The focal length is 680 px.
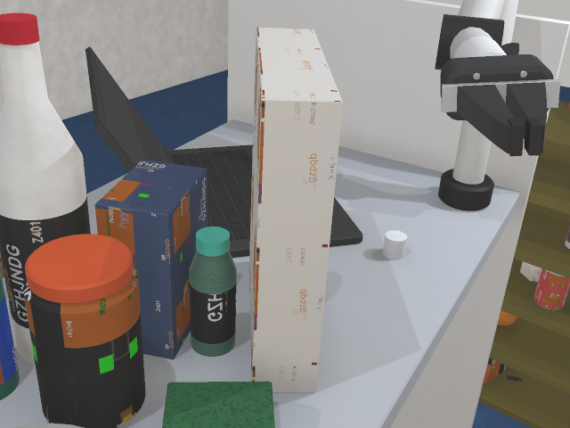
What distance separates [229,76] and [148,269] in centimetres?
64.3

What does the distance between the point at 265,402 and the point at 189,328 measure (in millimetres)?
143

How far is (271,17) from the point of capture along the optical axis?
3.526 ft

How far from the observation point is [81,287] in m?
0.474

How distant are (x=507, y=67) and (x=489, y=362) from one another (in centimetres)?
154.2

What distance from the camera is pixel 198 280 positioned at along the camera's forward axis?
596 millimetres

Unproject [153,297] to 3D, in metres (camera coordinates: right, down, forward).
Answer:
(-0.116, 0.073, 0.596)

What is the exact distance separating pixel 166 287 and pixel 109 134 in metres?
0.184

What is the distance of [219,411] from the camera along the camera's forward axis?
534mm

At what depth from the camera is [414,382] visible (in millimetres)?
647

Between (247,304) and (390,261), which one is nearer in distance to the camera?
(247,304)

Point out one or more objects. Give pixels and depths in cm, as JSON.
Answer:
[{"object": "cap", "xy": [394, 244], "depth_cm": 79.1}, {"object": "box", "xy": [158, 243], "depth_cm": 56.8}, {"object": "bottle", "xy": [33, 167], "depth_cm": 52.3}]

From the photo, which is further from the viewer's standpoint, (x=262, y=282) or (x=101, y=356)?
(x=262, y=282)

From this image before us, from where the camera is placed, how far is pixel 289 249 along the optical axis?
0.524 meters

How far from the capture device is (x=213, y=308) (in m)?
0.606

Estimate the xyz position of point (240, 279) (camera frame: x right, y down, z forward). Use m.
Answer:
(-0.050, 0.073, 0.748)

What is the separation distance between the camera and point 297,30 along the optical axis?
2.134 ft

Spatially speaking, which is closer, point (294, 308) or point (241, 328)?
point (294, 308)
